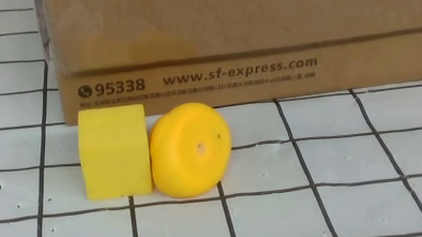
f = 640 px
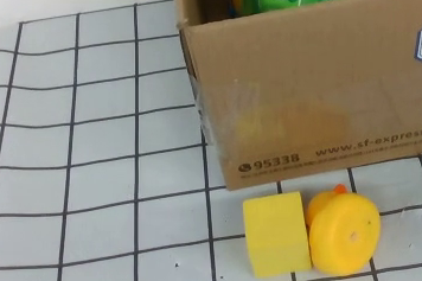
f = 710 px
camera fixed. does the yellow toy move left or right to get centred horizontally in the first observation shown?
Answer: Right.
